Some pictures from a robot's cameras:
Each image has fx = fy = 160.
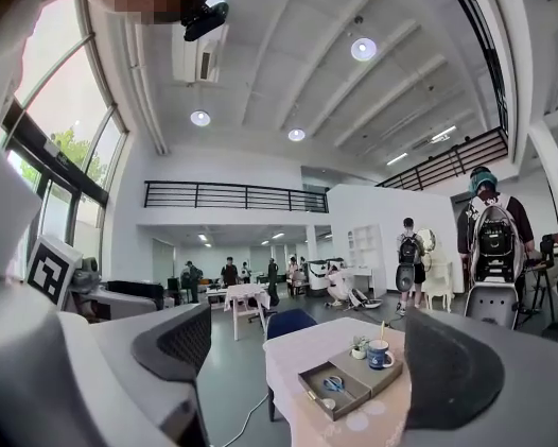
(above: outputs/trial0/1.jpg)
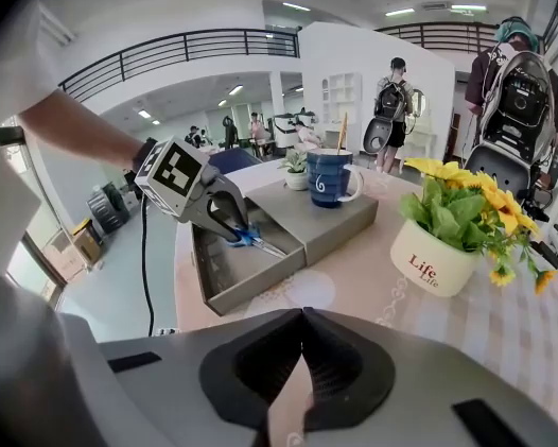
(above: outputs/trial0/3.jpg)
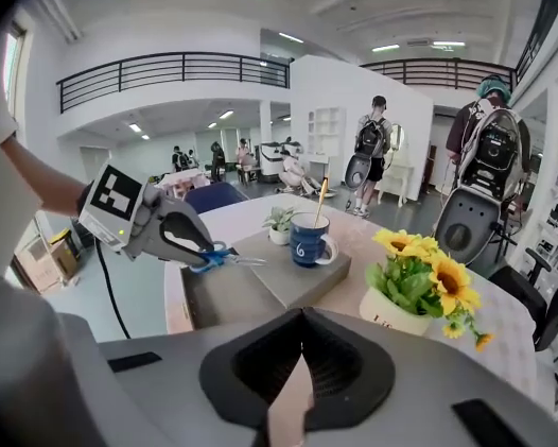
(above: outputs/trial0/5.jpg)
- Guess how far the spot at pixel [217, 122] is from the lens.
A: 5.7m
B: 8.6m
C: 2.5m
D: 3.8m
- A: 5.7m
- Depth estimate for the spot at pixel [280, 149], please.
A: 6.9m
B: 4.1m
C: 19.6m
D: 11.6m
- B: 4.1m
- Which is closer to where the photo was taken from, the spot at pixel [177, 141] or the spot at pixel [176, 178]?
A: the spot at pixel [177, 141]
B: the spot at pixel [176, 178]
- B: the spot at pixel [176, 178]
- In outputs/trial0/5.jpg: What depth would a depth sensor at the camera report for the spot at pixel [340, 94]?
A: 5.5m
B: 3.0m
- B: 3.0m
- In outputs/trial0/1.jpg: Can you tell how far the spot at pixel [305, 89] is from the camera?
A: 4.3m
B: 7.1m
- A: 4.3m
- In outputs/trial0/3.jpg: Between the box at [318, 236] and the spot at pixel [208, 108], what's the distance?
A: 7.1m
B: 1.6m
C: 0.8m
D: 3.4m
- A: 7.1m
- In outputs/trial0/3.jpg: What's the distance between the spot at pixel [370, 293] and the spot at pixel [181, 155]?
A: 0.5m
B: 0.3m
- B: 0.3m
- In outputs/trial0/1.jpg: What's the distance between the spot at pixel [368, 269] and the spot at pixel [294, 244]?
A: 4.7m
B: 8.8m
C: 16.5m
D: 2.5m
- A: 4.7m
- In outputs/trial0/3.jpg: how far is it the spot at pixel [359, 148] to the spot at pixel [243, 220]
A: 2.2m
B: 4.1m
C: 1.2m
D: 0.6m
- B: 4.1m
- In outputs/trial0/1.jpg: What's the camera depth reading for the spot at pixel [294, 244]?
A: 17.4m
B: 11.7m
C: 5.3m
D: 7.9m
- D: 7.9m
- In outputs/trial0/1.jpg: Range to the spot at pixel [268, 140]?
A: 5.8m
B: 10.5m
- A: 5.8m
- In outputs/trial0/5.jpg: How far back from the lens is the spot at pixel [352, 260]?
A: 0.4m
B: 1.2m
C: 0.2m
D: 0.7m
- A: 0.4m
